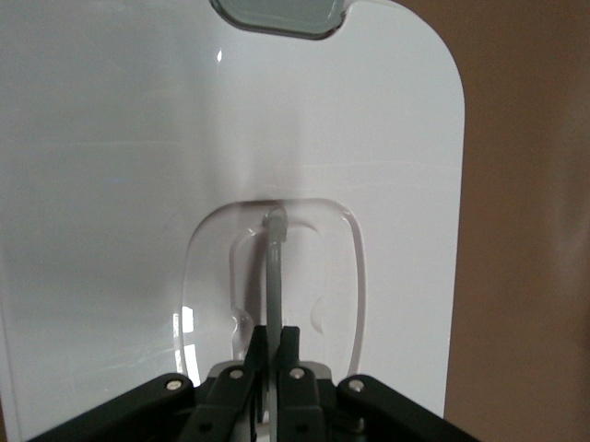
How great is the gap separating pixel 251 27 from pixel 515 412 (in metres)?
0.553

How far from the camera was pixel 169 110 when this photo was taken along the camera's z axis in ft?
0.545

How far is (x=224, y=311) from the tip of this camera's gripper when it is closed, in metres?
0.042

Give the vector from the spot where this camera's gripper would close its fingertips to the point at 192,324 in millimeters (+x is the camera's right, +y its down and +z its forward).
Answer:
(-45, -10, 23)

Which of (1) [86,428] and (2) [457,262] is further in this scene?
(2) [457,262]

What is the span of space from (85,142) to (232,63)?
0.076 m

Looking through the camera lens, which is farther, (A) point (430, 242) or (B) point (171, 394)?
(A) point (430, 242)

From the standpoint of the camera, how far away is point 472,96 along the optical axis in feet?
1.278

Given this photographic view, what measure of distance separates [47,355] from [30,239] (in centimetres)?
5.6

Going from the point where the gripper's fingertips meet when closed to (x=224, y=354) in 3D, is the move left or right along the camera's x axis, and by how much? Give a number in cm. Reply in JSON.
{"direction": "left", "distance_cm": 3.0}

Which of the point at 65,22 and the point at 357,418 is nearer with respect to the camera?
the point at 357,418

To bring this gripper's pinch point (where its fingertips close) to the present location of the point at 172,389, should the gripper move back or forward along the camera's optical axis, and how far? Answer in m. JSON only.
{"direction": "back", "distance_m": 0.057}

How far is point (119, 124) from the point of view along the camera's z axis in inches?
6.28

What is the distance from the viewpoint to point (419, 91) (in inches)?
8.30

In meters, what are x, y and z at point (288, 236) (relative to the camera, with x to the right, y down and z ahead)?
(-0.006, 0.006, 0.202)

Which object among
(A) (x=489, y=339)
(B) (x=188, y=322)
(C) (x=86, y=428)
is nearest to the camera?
(C) (x=86, y=428)

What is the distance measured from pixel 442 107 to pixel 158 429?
21.9 centimetres

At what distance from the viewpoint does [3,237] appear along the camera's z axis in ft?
0.497

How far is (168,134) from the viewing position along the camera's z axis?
6.61 inches

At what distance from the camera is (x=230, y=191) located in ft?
0.599

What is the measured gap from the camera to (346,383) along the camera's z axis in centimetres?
11.2

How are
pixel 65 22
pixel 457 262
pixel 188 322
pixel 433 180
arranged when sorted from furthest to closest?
pixel 457 262 → pixel 433 180 → pixel 188 322 → pixel 65 22

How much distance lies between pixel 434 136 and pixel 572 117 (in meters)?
0.332

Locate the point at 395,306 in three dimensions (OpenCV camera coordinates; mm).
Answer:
(65, 54, 237)

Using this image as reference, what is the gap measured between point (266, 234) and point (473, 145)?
31.2cm

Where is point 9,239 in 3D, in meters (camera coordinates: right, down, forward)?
(-0.124, 0.006, 0.153)

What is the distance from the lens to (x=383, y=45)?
199 mm
